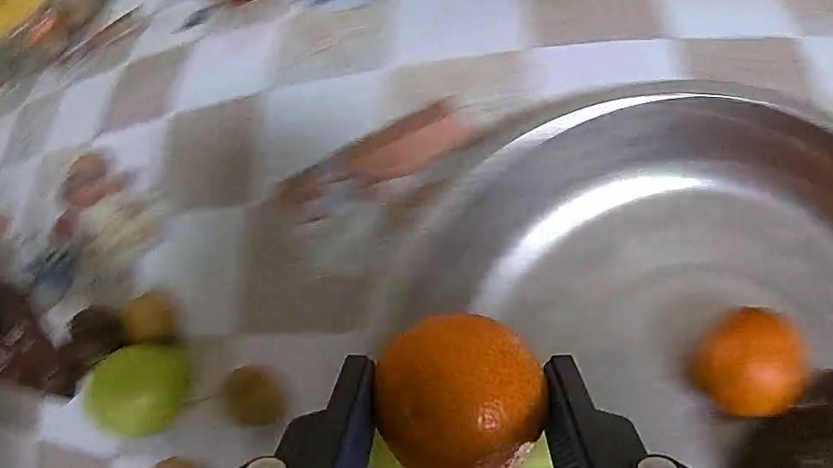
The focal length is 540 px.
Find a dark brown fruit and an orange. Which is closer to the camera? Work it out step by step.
Dark brown fruit: pixel (802, 442), depth ≈ 12.8 cm
Orange: pixel (461, 398), depth ≈ 9.9 cm
Depths: 9.9 < 12.8
Closer to the camera: orange
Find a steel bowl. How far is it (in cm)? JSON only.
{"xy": [676, 193], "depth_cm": 19.6}
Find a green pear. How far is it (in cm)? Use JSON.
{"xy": [138, 385], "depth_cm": 16.8}
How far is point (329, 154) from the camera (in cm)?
23.5
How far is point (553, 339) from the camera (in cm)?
18.6
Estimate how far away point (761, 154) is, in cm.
18.2
